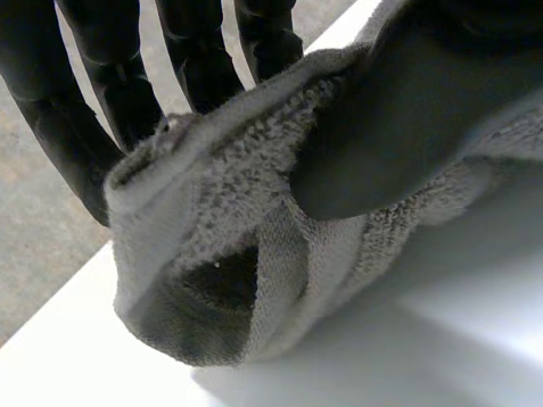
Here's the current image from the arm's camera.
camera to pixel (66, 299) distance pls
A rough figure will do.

50 cm

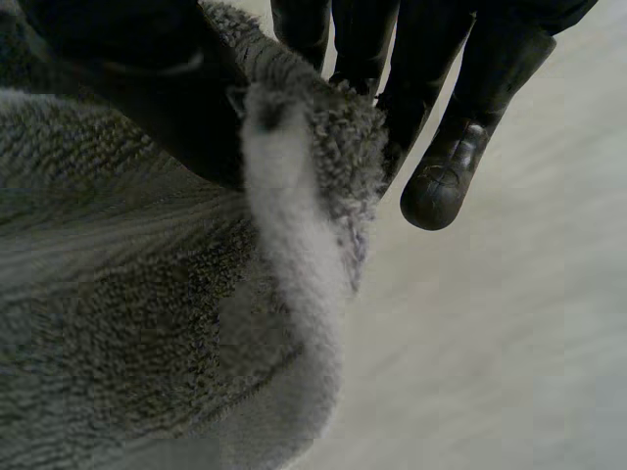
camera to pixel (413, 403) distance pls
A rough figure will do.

52 cm

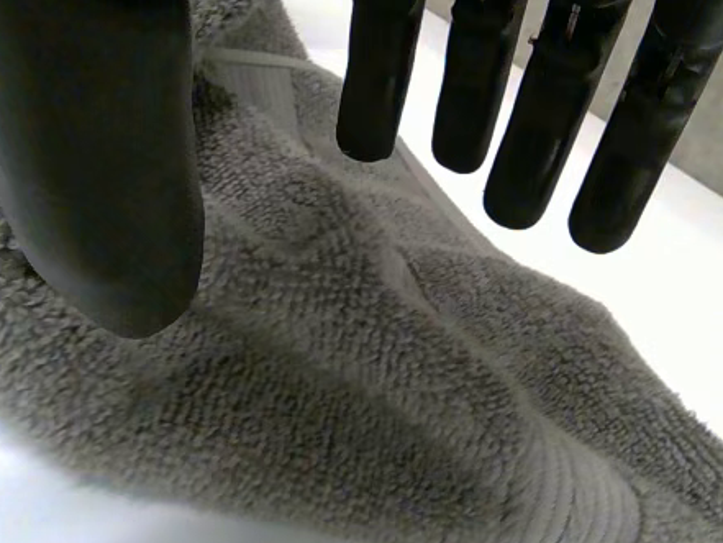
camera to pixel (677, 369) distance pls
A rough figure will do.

35 cm

